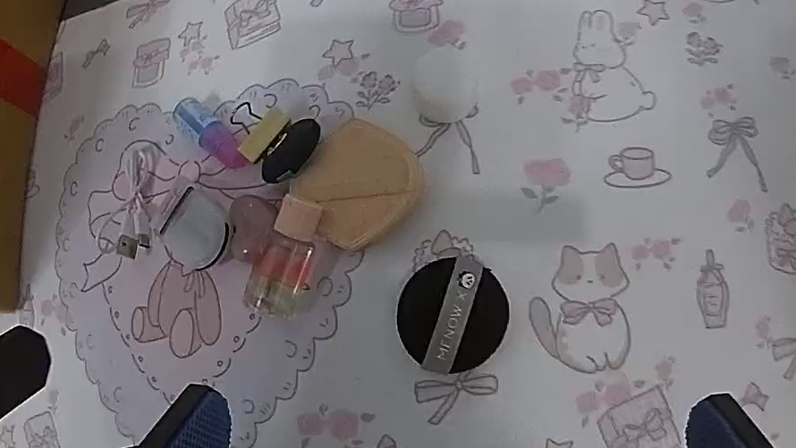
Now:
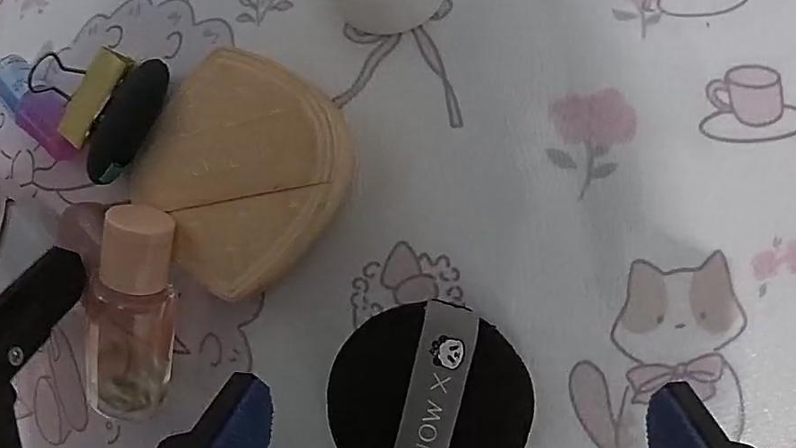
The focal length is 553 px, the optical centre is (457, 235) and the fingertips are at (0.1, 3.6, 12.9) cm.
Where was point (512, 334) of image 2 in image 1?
[499, 277]
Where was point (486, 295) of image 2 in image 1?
[486, 258]
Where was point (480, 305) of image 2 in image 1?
[483, 264]
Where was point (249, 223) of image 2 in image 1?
[367, 210]
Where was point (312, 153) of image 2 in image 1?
[406, 177]
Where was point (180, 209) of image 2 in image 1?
[325, 200]
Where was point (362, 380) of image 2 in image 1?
[419, 295]
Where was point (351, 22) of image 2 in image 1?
[424, 115]
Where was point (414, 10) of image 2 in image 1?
[459, 112]
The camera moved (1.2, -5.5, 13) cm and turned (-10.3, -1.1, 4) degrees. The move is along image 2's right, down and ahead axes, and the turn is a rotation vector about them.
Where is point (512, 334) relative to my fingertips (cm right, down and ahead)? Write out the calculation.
Match in image 1: (499, 277)
Lens distortion: small
Without the rotation = (499, 277) rotated by (10.3, 1.1, -4) degrees = (509, 174)
Disparity in y = 174 - 334 = -160 px
Pixels from centre = 174 - 235 = -61 px
Depth = (focal length * move down - pixels from centre * move ahead) / disparity = (553 * (-5.5) - (-61) * 13) / (-160) = (-3041.5 - (-793)) / (-160) = -2248.5 / (-160) = 14.1 cm
Right of the camera = (x - centre x) * depth / focal length = (512 - 457) * 14.1 / 553 = 1.4 cm
Down from the camera = (y - centre y) * depth / focal length = (334 - 235) * 14.1 / 553 = 2.5 cm
From the fingertips = (right, down, depth) - fingertips = (1.4, 2.5, 14.1) - (0.1, 3.6, 12.9) = (1.3, -1.1, 1.2) cm
Is that point where the fingertips would close? maybe
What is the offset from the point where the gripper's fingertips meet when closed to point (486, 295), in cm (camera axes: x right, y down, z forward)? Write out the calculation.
Match in image 1: (486, 258)
Lens distortion: small
Without the rotation = (486, 258) rotated by (10.3, 1.1, -4) degrees = (495, 156)
Disparity in y = 156 - 295 = -139 px
Pixels from centre = 156 - 235 = -79 px
Depth = (focal length * move down - pixels from centre * move ahead) / disparity = (553 * (-5.5) - (-79) * 13) / (-139) = (-3041.5 - (-1027)) / (-139) = -2014.5 / (-139) = 14.5 cm
Right of the camera = (x - centre x) * depth / focal length = (486 - 457) * 14.5 / 553 = 0.8 cm
Down from the camera = (y - centre y) * depth / focal length = (295 - 235) * 14.5 / 553 = 1.6 cm
From the fingertips = (right, down, depth) - fingertips = (0.8, 1.6, 14.5) - (0.1, 3.6, 12.9) = (0.7, -2.0, 1.6) cm
Is that point where the fingertips would close? no
